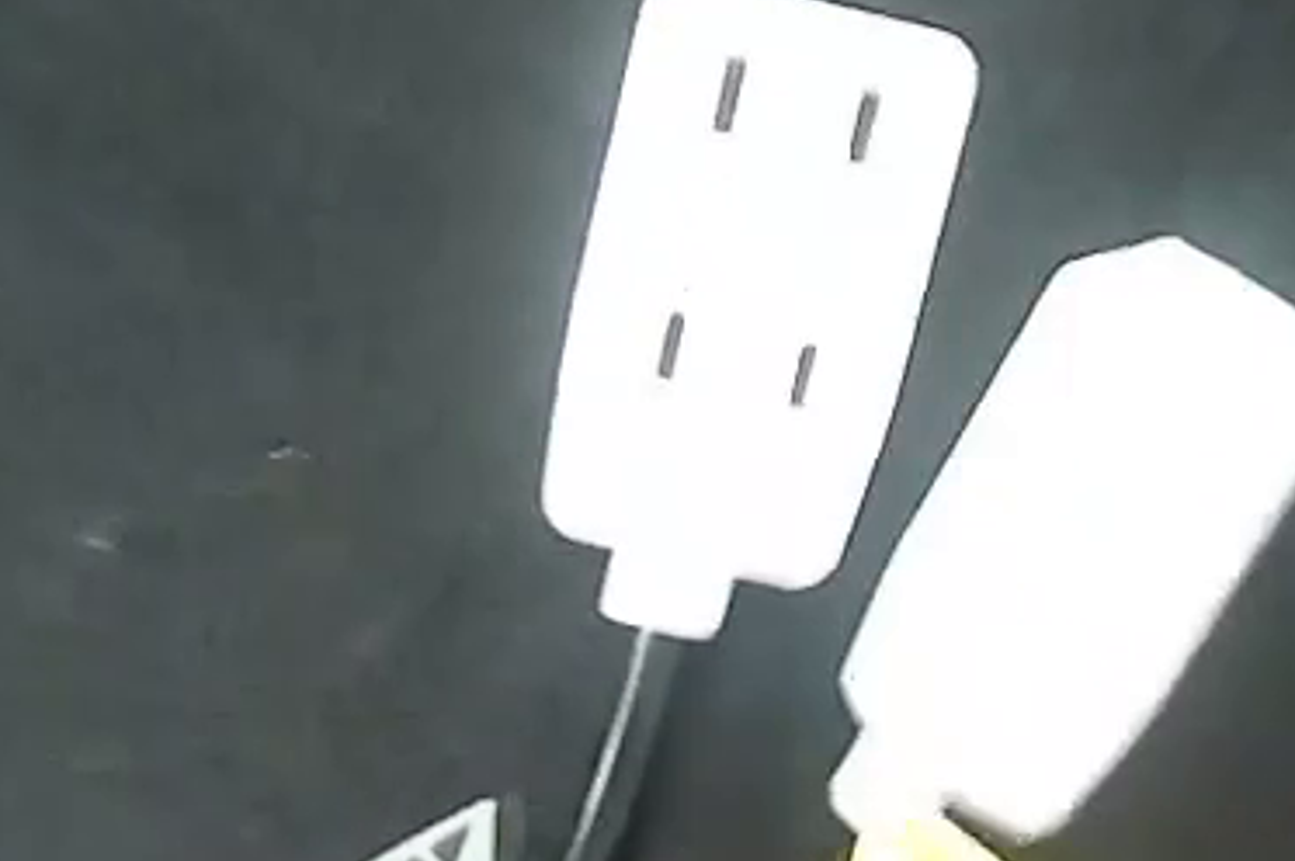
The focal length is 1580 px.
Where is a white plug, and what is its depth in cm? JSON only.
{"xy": [786, 130], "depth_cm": 14.3}
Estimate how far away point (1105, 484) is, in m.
0.127
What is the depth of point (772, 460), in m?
0.150
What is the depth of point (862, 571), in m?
0.158
